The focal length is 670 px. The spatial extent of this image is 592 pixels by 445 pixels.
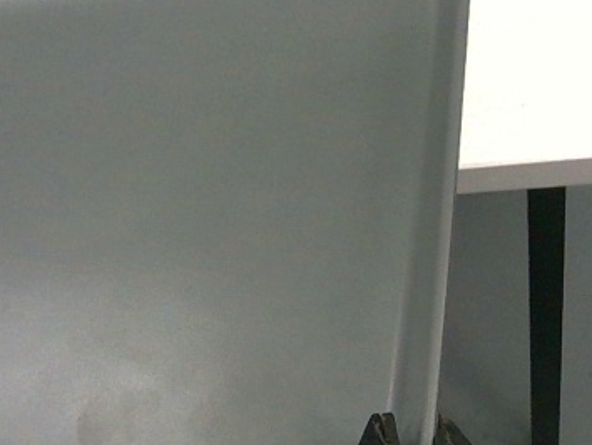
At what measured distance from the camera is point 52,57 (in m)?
0.182

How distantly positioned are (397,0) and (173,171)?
0.062m

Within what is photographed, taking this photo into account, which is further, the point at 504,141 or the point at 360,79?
the point at 504,141

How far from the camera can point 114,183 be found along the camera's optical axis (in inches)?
5.91

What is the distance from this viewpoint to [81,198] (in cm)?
15.0

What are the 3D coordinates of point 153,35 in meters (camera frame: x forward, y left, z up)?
(0.174, 0.035, 0.046)

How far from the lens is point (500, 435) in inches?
35.92

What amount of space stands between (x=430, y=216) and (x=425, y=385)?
3.6cm

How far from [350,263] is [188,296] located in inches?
1.24

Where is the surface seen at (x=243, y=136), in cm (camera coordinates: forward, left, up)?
(14.8, 1.1, 1.8)

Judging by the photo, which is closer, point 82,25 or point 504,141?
point 82,25

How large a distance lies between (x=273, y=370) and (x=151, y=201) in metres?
0.049

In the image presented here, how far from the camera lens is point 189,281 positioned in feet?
0.428

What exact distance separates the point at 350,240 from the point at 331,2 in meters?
0.065

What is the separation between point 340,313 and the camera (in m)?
0.117

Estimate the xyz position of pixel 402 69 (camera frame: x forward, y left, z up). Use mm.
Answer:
(144, -23, 32)

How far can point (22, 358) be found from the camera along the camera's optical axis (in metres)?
0.131

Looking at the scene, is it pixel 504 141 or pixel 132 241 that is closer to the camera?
pixel 132 241

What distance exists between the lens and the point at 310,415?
108 millimetres

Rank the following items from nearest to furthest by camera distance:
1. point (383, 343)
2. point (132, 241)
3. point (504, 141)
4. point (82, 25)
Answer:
1. point (383, 343)
2. point (132, 241)
3. point (82, 25)
4. point (504, 141)

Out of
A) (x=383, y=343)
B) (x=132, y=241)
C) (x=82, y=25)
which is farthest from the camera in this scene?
(x=82, y=25)

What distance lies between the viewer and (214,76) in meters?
0.160
